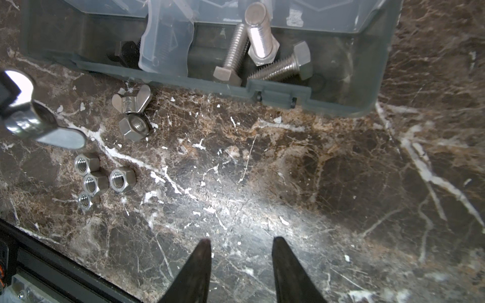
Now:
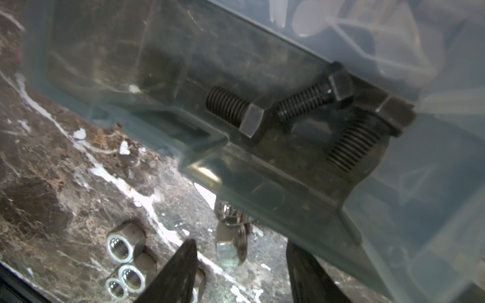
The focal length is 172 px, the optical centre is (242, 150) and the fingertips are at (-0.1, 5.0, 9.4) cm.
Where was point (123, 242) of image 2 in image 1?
[82, 159]
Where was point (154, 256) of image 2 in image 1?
[106, 172]
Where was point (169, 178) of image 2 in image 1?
[106, 114]
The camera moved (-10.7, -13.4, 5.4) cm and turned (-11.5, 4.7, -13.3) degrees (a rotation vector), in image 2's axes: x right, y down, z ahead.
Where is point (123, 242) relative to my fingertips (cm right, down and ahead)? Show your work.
In image 1: (82, 159)
Lens distortion: small
Without the rotation = (82, 159) rotated by (11.5, -4.7, 13.3) degrees = (54, 80)
Parallax in y = 80 - 242 = -162 px
Pixels from centre = 80 - 150 = -70 px
Depth = (focal length * move down - pixels from centre * move ahead) / parallax = (172 * (-13.4) - (-70) * 5.4) / (-162) = (-2304.8 - (-378)) / (-162) = -1926.8 / (-162) = 11.9 cm
Right of the camera ~ -8.3 cm
Down from the camera ~ 6.0 cm
From the fingertips = (right, down, depth) - fingertips = (-8.3, 6.0, 11.9) - (-0.1, 5.0, 9.4) = (-8.2, 1.0, 2.5) cm
Would closing now pinch that exact spot? no
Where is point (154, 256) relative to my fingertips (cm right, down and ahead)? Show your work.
In image 1: (106, 172)
Lens distortion: small
Without the rotation = (106, 172) rotated by (11.5, -4.7, 13.3) degrees = (82, 102)
Parallax in y = 102 - 256 = -154 px
Pixels from centre = 102 - 150 = -48 px
Depth = (focal length * move down - pixels from centre * move ahead) / parallax = (172 * (-13.4) - (-48) * 5.4) / (-154) = (-2304.8 - (-259.2)) / (-154) = -2045.6 / (-154) = 13.3 cm
Right of the camera ~ -6.9 cm
Down from the camera ~ 7.7 cm
From the fingertips = (right, down, depth) - fingertips = (-6.9, 7.7, 13.3) - (-0.1, 5.0, 9.4) = (-6.8, 2.7, 3.9) cm
Would closing now pinch that exact spot? no
